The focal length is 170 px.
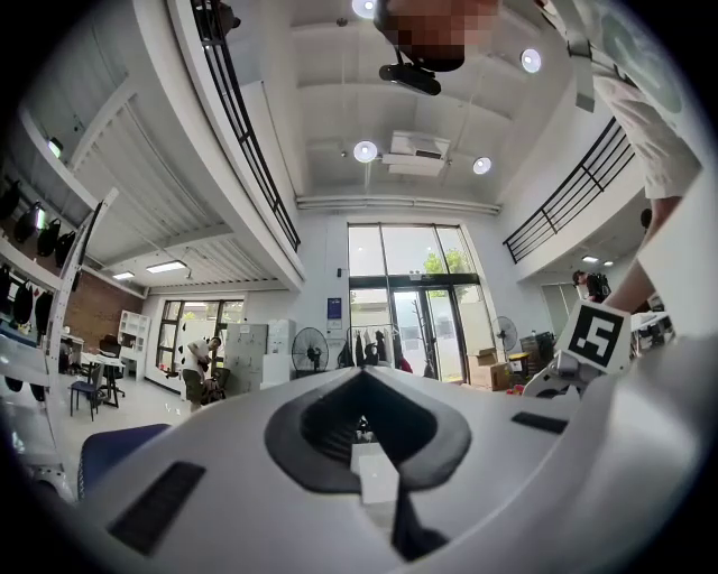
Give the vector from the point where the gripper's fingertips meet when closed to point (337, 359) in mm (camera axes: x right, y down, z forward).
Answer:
(-406, 1310, 2856)

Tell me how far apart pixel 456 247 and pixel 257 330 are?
5.22 metres

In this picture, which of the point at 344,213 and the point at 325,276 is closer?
the point at 325,276

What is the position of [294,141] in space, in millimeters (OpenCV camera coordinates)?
(-1371, -3087, 2834)

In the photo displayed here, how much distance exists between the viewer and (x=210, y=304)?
355.2 centimetres

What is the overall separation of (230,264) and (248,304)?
1016 millimetres

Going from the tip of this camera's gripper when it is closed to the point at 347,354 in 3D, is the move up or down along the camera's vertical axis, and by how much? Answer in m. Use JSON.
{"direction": "down", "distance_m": 1.201}

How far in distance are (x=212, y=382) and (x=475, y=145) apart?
25.465 ft

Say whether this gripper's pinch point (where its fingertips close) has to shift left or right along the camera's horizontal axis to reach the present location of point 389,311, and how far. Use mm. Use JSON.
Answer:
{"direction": "right", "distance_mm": 665}

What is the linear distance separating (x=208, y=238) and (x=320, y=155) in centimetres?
347.5

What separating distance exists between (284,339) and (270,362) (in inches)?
18.31

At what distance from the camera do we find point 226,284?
3.32 metres

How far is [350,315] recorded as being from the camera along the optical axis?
11.136 feet

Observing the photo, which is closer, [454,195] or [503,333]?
[503,333]

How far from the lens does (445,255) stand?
4.22 meters

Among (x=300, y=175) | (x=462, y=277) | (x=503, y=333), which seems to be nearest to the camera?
(x=503, y=333)

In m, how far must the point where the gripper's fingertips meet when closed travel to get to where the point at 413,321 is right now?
3.75

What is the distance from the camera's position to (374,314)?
11.646 ft

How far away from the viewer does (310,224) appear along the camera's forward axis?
4110 millimetres

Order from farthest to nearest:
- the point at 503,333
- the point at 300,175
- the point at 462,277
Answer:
the point at 462,277
the point at 300,175
the point at 503,333

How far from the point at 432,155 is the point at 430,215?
1.73 metres

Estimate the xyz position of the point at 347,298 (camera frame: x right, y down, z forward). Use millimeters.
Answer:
(-233, 265, 3418)

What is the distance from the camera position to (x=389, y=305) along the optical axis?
3.64 m

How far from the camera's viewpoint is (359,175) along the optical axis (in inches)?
168.27

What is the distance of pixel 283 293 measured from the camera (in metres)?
3.41

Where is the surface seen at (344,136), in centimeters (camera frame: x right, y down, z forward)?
(-32.8, -359.8, 326.4)

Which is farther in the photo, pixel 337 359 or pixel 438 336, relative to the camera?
pixel 438 336
